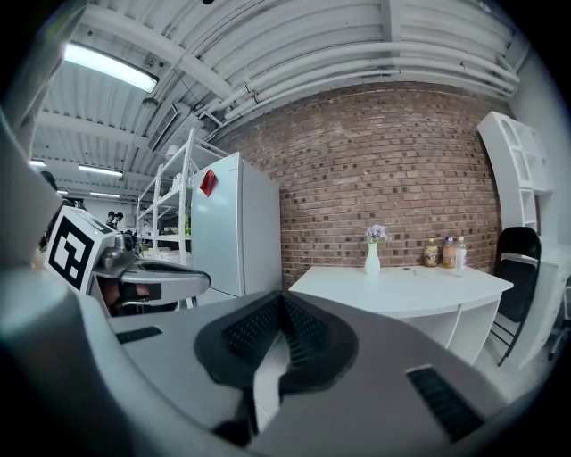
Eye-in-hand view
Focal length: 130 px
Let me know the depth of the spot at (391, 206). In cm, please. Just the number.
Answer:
85
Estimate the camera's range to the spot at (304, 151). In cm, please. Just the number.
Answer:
117
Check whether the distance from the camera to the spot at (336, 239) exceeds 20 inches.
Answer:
Yes.
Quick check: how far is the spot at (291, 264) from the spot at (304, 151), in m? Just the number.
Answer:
1.07
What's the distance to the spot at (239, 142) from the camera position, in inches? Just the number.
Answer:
62
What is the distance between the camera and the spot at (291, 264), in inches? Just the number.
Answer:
47
